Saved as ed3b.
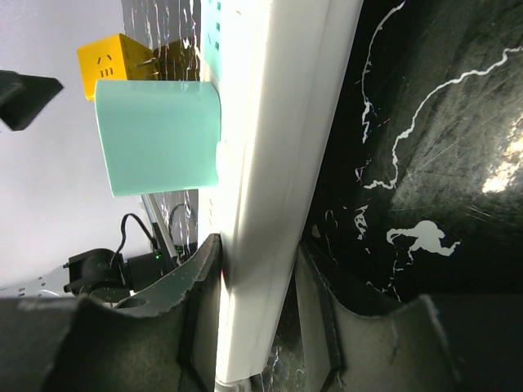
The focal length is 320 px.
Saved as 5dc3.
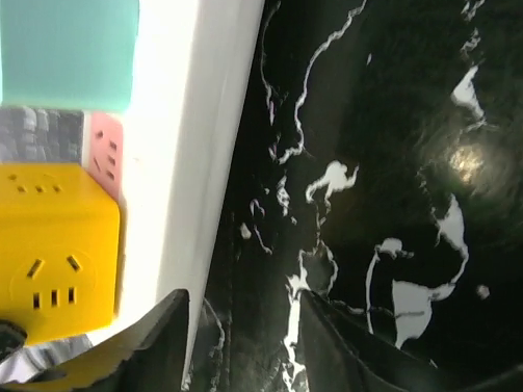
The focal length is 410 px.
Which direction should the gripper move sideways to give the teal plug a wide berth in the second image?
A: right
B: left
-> A
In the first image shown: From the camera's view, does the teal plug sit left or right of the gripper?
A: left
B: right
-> A
